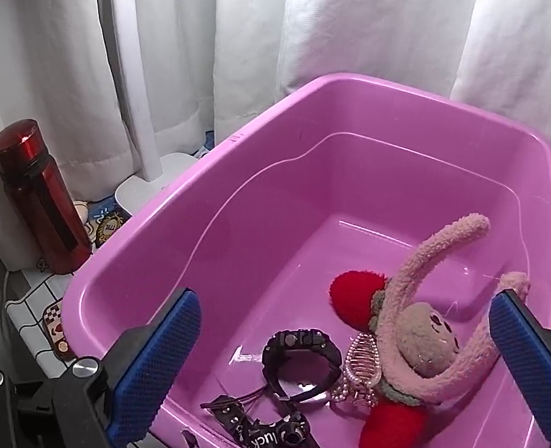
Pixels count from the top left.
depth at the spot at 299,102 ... 32.7cm
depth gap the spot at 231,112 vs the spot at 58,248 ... 12.5cm
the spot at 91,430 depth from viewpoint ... 5.9cm
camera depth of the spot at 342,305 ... 36.3cm
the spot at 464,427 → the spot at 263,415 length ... 17.3cm
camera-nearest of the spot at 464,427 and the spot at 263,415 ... The spot at 464,427
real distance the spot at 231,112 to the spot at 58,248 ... 30.3cm
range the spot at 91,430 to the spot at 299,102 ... 31.2cm
